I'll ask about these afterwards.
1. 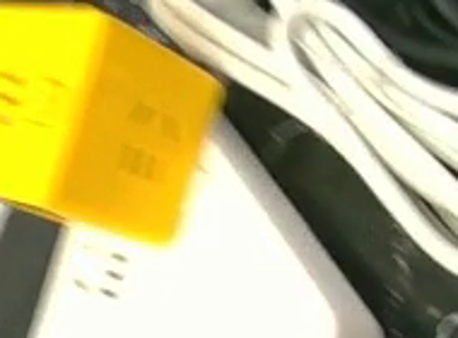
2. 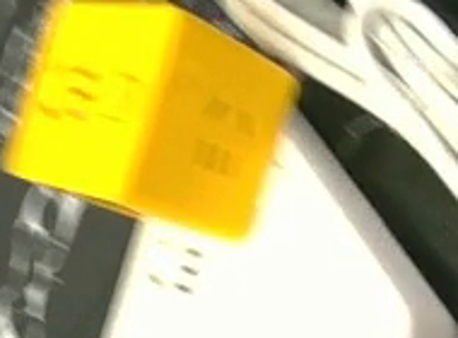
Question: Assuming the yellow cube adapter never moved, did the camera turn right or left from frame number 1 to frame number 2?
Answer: Left

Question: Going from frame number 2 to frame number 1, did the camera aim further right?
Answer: Yes

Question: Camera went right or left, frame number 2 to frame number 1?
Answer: Right

